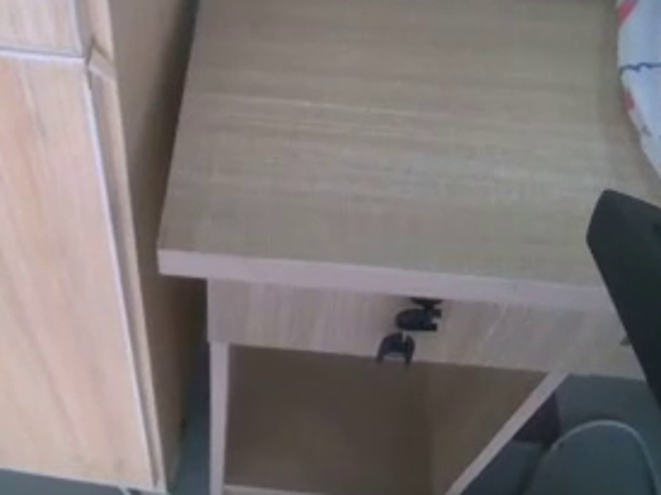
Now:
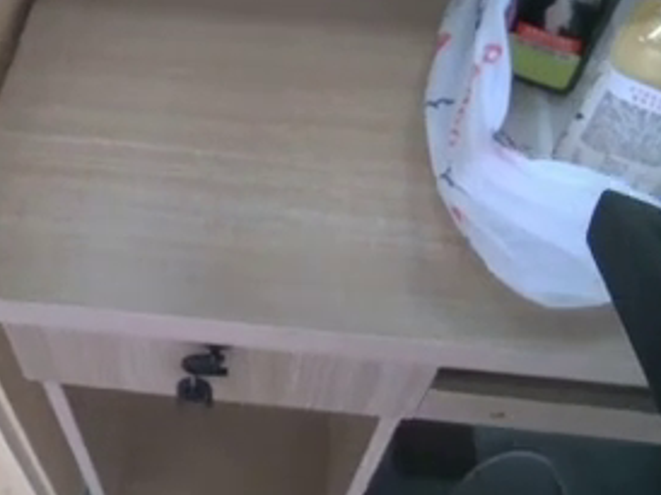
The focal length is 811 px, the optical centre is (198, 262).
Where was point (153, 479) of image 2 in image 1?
[257, 449]
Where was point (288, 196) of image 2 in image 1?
[493, 157]
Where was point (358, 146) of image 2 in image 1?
[551, 108]
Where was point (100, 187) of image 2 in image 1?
[307, 148]
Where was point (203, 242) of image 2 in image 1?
[420, 201]
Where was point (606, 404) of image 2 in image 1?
out of view
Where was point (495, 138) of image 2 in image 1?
out of view
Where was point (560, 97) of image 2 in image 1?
out of view
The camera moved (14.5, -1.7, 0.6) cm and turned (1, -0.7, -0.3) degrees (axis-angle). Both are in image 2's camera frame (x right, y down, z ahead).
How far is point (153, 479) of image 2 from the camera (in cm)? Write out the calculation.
Same point in image 1: (257, 449)
Lens distortion: small
Corrected for the turn = (257, 449) rotated by (-1, 0.7, 0.3) degrees = (266, 464)
Parallax in x = 266 − 153 = 113 px
Pixels from centre = 266 − 198 = 68 px
Depth = (focal length × move right − pixels from centre × move ahead) / parallax = (811 × 14.5 − 68 × 0.6) / 113 = (11759.5 − 40.8) / 113 = 11718.7 / 113 = 103.7 cm
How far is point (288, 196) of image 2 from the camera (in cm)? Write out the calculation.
Same point in image 1: (493, 157)
Lens distortion: small
Corrected for the turn = (493, 157) rotated by (-1, 0.7, 0.3) degrees = (504, 172)
Parallax in x = 504 − 288 = 216 px
Pixels from centre = 504 − 198 = 306 px
Depth = (focal length × move right − pixels from centre × move ahead) / parallax = (811 × 14.5 − 306 × 0.6) / 216 = (11759.5 − 183.6) / 216 = 11575.9 / 216 = 53.6 cm
